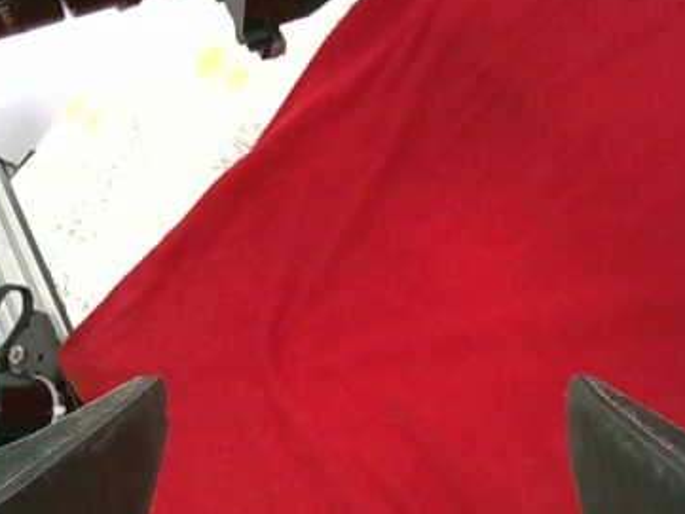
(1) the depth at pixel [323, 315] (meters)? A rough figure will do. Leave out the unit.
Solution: 0.46
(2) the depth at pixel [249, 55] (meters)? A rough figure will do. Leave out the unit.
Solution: 0.59
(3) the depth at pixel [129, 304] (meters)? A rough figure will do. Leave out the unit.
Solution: 0.57
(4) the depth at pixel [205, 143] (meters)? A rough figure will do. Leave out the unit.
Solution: 0.59
